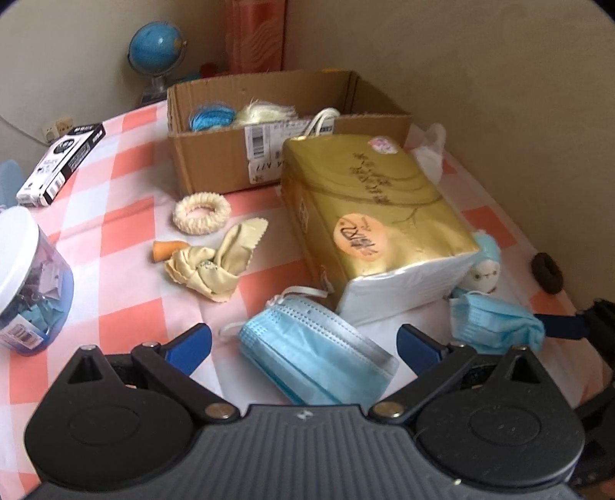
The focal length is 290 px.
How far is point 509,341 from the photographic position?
0.152 m

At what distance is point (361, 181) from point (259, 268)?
9.4 cm

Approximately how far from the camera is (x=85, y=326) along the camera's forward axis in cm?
16.3

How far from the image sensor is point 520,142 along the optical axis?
23.5 centimetres

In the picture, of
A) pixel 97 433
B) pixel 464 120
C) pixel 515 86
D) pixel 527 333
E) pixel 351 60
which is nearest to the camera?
pixel 97 433

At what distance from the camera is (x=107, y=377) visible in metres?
0.062

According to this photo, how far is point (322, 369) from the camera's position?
0.459ft

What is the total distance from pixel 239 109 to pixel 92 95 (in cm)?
106.1

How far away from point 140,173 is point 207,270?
0.584 ft

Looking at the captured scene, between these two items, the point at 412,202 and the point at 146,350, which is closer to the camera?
the point at 146,350

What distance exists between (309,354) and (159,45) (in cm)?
104.5

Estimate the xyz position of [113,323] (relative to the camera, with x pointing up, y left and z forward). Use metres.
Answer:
(-0.046, 0.136, 0.168)

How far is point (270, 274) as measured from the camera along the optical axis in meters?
0.203

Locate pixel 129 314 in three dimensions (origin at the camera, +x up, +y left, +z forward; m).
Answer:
(-0.039, 0.124, 0.173)

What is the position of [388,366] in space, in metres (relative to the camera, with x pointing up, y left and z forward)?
(-0.060, -0.047, 0.147)

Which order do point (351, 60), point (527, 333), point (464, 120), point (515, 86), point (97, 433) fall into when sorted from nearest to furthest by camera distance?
point (97, 433) < point (527, 333) < point (515, 86) < point (464, 120) < point (351, 60)

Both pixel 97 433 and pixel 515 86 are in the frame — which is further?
pixel 515 86

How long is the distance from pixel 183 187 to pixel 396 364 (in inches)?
8.22

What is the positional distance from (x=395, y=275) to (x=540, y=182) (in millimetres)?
249

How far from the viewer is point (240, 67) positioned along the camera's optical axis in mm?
695

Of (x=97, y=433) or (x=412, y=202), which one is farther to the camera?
(x=412, y=202)

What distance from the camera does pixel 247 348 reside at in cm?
14.7

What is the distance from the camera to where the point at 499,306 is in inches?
6.25
